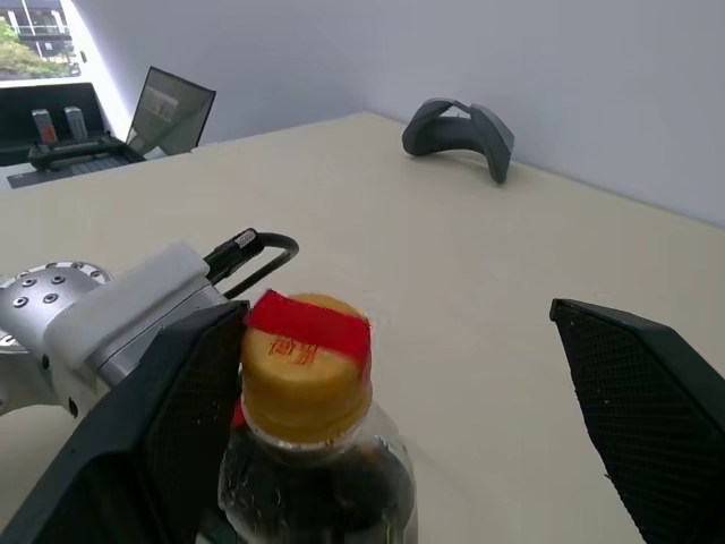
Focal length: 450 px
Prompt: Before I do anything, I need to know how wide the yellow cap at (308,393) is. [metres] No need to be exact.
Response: The breadth of the yellow cap at (308,393) is about 0.03 metres.

